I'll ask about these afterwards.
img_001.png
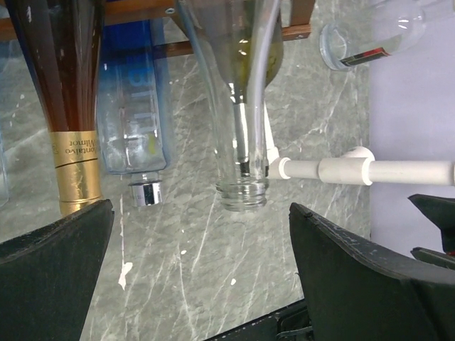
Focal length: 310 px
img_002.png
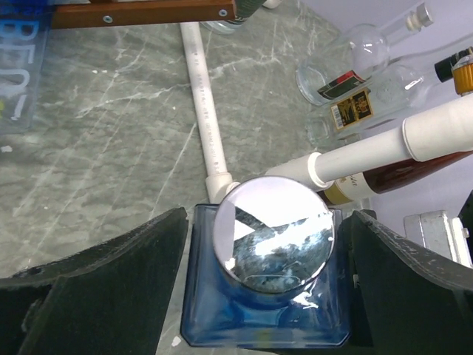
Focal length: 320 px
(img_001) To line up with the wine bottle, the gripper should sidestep left.
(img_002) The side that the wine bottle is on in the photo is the right.
